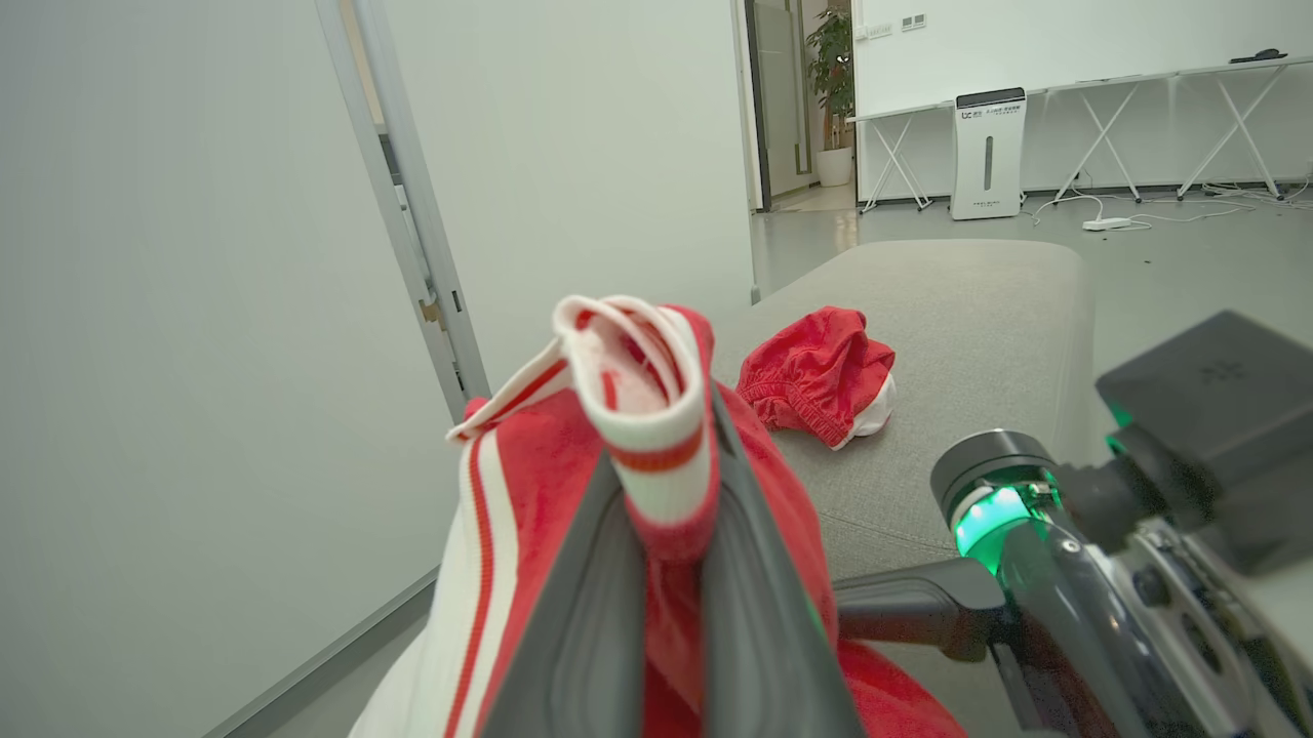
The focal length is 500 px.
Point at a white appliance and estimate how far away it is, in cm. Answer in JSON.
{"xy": [987, 111], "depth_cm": 274.2}
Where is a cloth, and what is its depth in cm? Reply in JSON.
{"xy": [813, 375], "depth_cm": 47.6}
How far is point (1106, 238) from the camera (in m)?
2.316
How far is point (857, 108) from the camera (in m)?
3.558
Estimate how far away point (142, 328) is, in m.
0.520
